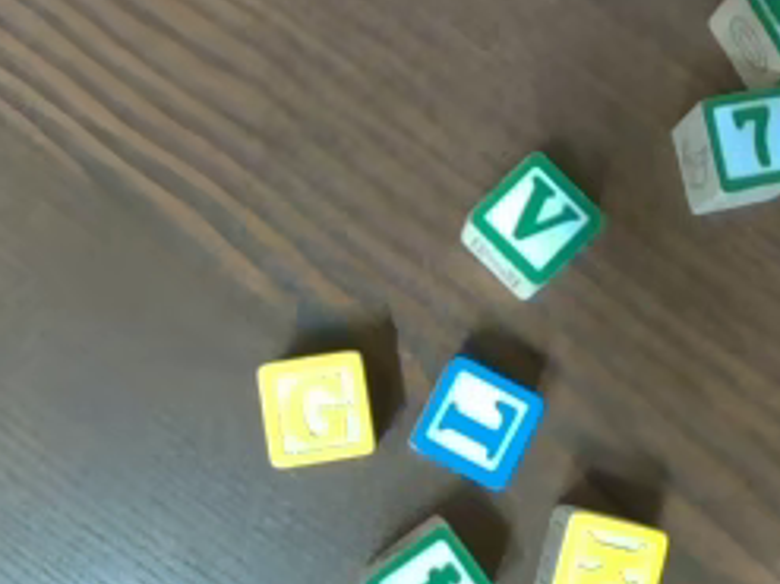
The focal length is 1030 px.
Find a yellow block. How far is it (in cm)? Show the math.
Position in the image: (311, 386)
Opposite edges: (263, 417), (369, 401)
Span in pixels = √((369 - 263)² + (417 - 401)²) = 107 px
Real span ≈ 3.0 cm
Distance from the camera = focal length · real span / span in pixels = 1030 · 3.0 / 107 = 28.9 cm
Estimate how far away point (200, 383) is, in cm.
32.2
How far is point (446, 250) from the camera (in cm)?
33.0
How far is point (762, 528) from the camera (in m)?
0.332
